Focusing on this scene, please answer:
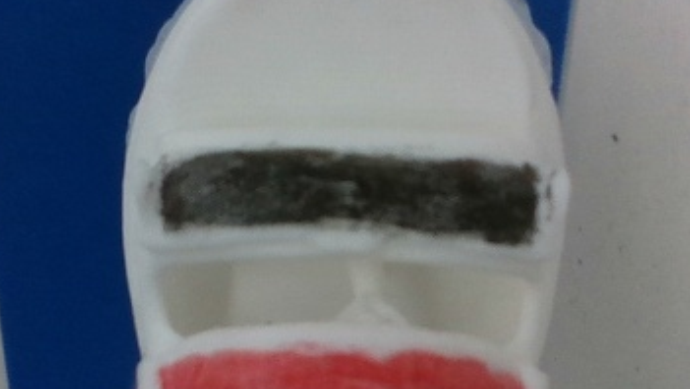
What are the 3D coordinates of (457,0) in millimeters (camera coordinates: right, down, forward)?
(15, -27, 125)

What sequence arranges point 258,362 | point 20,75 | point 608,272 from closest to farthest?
point 258,362
point 20,75
point 608,272

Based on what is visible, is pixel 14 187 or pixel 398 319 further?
pixel 14 187

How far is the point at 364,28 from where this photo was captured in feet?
0.395

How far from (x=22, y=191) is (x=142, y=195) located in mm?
66

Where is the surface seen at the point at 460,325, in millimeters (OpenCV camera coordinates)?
(15, 17, 115)

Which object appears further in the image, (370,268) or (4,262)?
(4,262)

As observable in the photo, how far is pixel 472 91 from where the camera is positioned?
12.0 centimetres

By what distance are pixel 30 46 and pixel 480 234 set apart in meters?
0.097

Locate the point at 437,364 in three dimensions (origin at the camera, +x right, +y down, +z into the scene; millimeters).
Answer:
(11, 20, 104)

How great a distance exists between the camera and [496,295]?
0.376 ft

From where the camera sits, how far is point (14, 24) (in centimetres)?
16.0

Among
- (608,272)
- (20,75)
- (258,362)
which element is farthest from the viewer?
(608,272)

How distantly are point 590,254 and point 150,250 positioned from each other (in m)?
0.102

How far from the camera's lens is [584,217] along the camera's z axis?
182 millimetres

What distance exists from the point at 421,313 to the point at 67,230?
0.090 meters

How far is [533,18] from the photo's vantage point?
0.560 ft

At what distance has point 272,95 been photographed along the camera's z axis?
0.117m

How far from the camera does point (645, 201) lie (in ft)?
0.596

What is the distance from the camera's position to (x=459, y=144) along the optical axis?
11.2 centimetres

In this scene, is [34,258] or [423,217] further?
[34,258]
